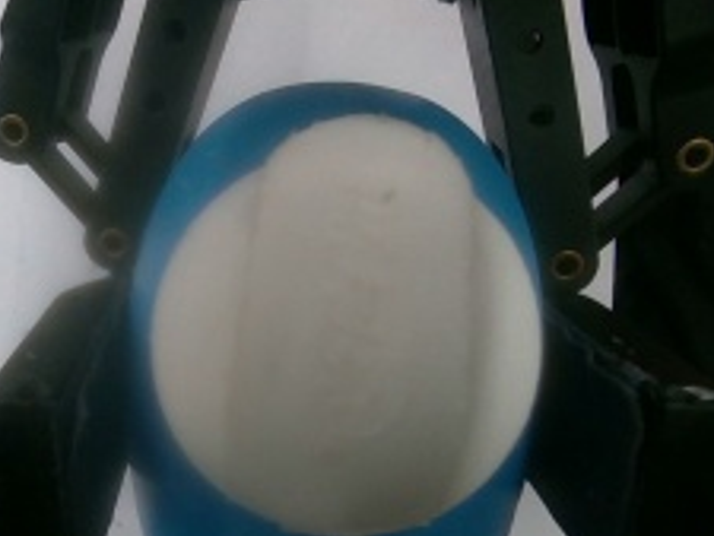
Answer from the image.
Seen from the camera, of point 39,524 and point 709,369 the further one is point 709,369.
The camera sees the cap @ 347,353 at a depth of three inches.
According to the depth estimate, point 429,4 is fifteen inches from the camera.
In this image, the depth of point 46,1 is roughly four inches.
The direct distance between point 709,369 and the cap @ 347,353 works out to seventeen inches.
